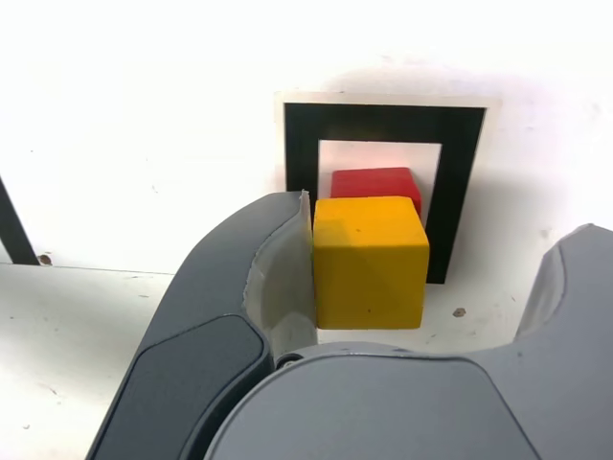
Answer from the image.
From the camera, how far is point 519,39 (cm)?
Somewhere near 16.2 cm.
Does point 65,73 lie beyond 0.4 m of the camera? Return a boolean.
False
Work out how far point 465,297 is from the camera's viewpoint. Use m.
Somewhere near 0.234 m.
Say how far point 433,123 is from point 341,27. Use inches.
It comes to 2.5 in.
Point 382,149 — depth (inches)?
About 7.5 in from the camera.
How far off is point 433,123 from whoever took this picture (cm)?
Roughly 18.3 cm from the viewpoint.
